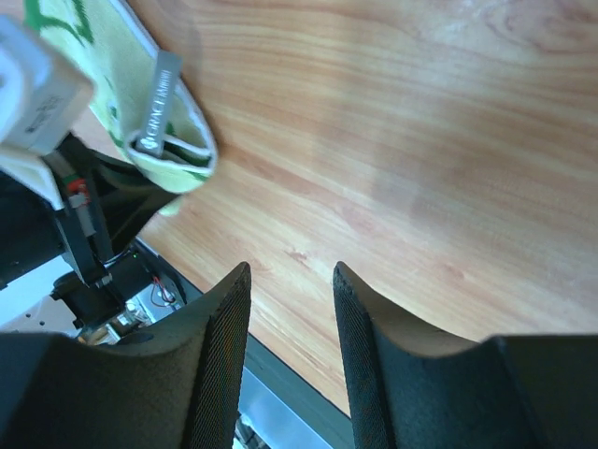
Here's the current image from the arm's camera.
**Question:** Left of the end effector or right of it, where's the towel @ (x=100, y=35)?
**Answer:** For alignment with the towel, the direction of travel is left.

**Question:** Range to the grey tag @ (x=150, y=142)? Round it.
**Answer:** The range from the camera to the grey tag is 0.22 m.

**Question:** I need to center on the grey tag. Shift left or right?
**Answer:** The lateral correction needed for the grey tag is to the left.

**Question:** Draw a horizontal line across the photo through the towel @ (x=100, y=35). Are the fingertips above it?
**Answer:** No.

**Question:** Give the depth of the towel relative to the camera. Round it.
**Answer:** The z-distance from the camera to the towel is 0.24 m.

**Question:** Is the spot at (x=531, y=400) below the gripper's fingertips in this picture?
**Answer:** Yes.

